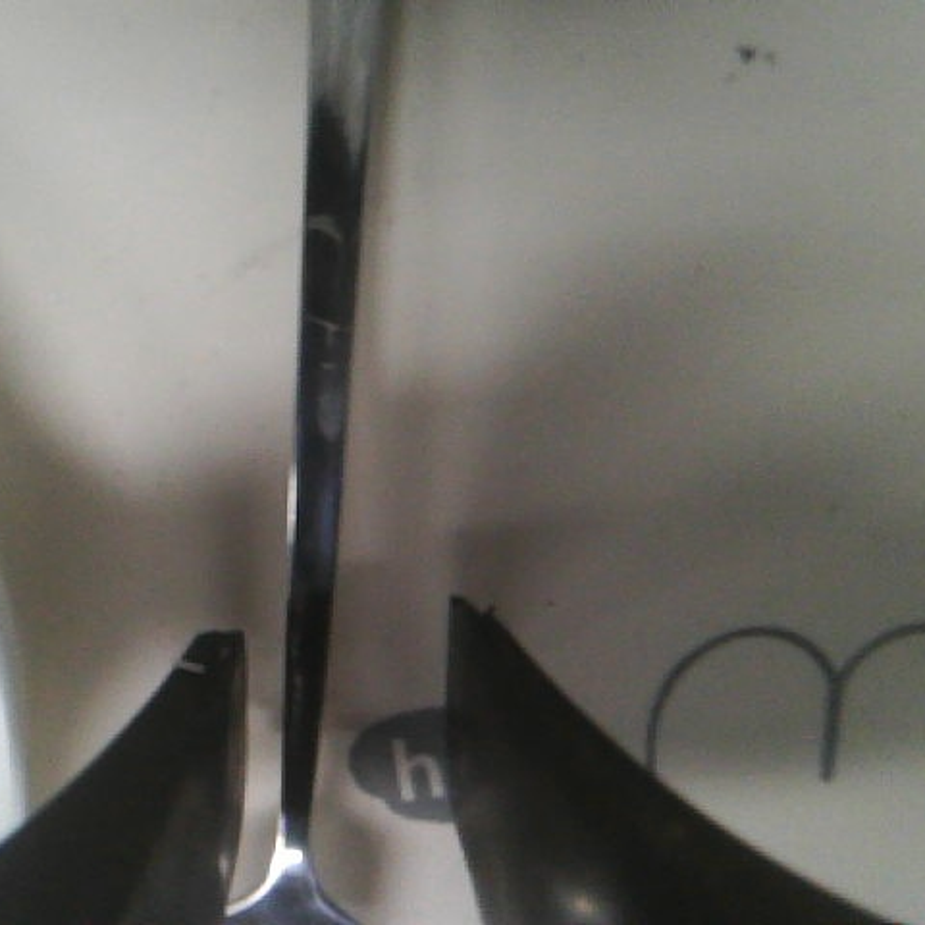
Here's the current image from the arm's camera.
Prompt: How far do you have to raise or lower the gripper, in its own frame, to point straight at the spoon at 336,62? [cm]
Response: Up: 7.3 cm

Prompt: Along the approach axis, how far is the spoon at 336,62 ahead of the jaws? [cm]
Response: 2.5 cm

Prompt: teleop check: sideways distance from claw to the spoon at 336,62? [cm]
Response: Left: 0.3 cm

